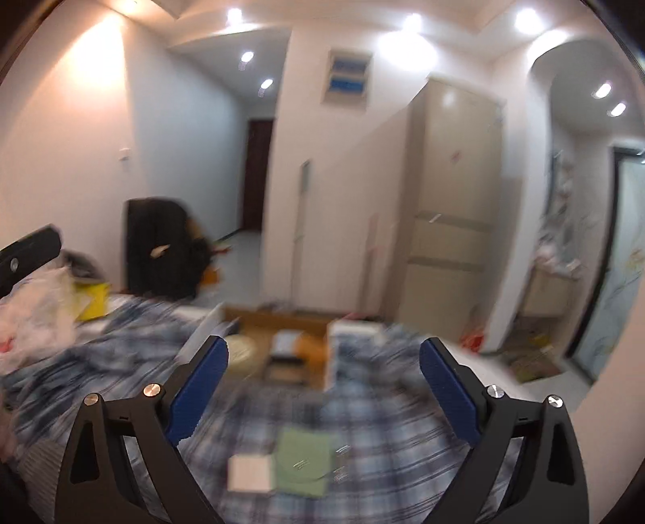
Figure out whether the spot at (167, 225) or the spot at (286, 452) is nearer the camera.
the spot at (286, 452)
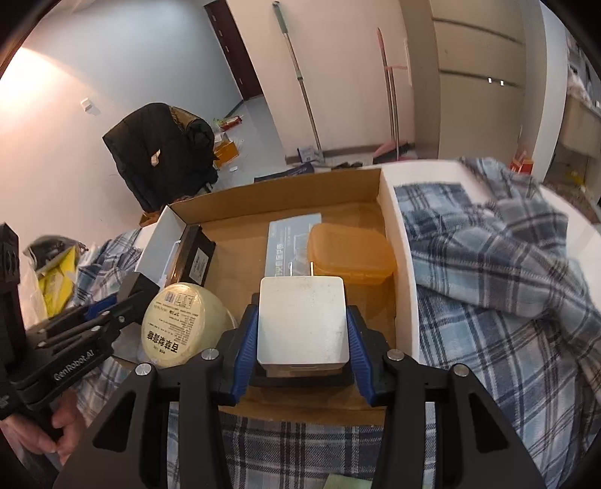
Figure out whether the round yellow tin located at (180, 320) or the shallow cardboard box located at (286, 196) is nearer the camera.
the round yellow tin
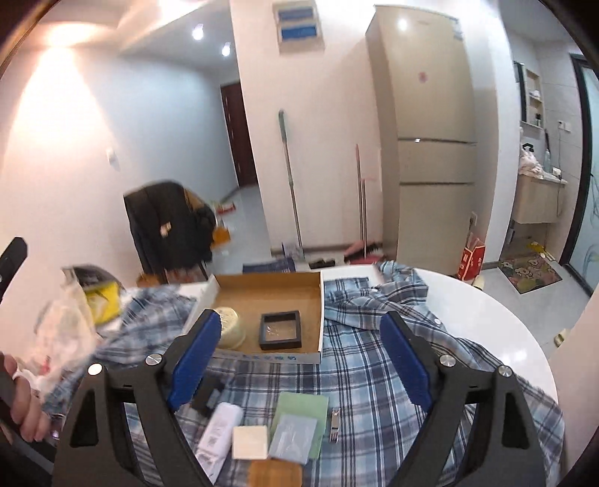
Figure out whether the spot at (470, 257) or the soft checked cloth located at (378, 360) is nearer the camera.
the soft checked cloth located at (378, 360)
